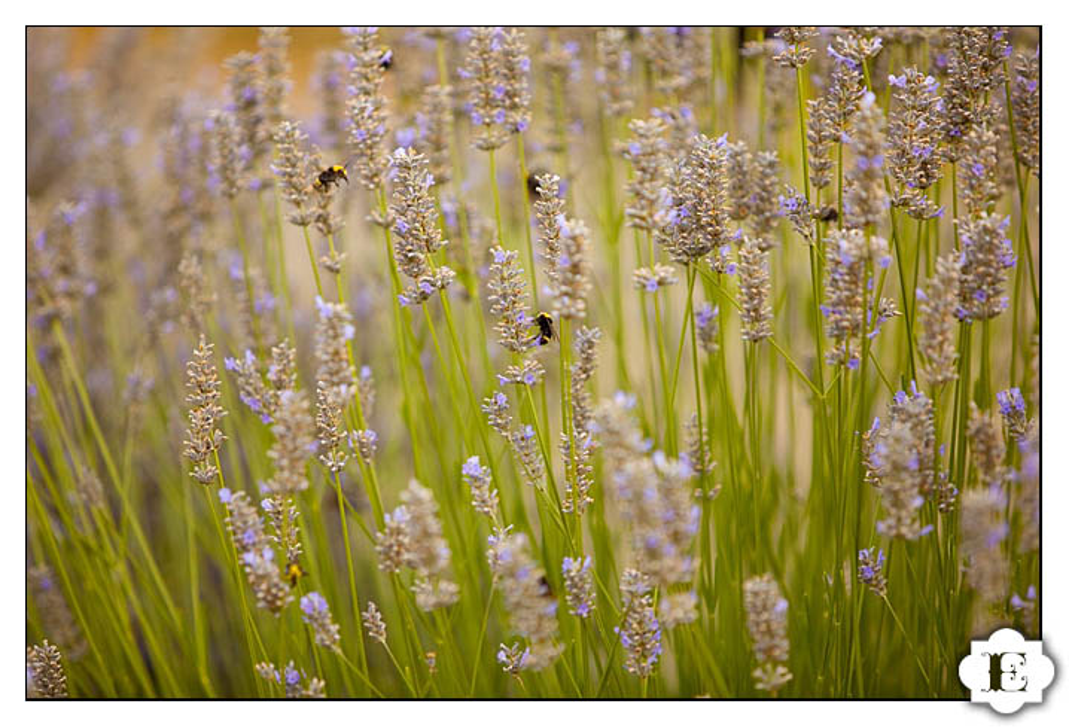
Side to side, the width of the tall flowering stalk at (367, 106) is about 1.7 cm.
